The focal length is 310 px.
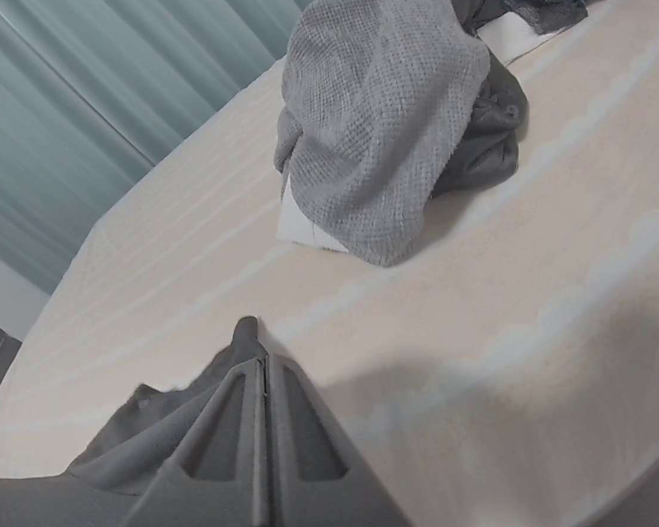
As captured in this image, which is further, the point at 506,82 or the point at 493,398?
the point at 506,82

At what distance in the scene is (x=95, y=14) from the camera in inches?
29.71

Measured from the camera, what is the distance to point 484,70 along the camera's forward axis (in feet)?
0.497

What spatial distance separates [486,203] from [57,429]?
516 millimetres

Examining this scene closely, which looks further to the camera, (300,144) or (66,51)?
(66,51)

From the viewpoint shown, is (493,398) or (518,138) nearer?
(493,398)

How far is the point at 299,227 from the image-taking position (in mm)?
216

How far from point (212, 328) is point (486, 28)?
1.170ft

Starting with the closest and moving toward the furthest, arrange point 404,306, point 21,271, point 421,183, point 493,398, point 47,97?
point 493,398 → point 421,183 → point 404,306 → point 47,97 → point 21,271

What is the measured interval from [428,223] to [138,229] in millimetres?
629

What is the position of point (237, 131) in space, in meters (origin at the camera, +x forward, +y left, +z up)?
(0.584, 0.187, 0.275)

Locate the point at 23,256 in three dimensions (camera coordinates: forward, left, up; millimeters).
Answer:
(1530, 2166, -61)

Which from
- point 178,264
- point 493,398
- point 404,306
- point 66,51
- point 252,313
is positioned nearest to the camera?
point 493,398

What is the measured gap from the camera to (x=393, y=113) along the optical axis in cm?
14.0

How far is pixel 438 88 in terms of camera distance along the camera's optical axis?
0.143 m

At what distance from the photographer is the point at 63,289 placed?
75.8 centimetres

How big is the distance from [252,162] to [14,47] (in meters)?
1.572

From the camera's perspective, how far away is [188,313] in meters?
0.280

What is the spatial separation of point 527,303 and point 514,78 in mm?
174

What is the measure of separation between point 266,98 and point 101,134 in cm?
109.2

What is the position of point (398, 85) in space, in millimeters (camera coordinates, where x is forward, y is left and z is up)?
(139, -38, 87)

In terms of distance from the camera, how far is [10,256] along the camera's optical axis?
1.499 m

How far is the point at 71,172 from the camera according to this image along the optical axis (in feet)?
3.942
